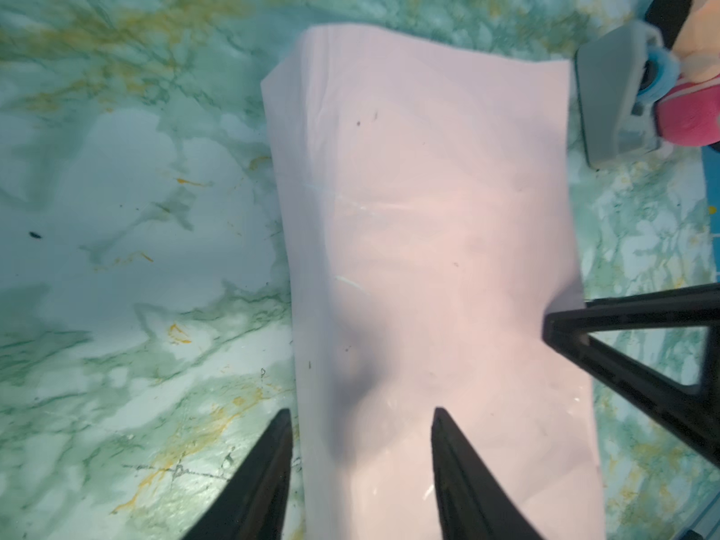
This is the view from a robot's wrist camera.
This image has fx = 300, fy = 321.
| pixel 156,218 distance from viewpoint | 15 centimetres |
| pixel 479,34 distance from viewpoint | 24 centimetres |
| pixel 690,249 distance from viewpoint | 40 centimetres |
| pixel 55,102 distance from viewpoint | 13 centimetres |
| pixel 209,361 distance from viewpoint | 16 centimetres |
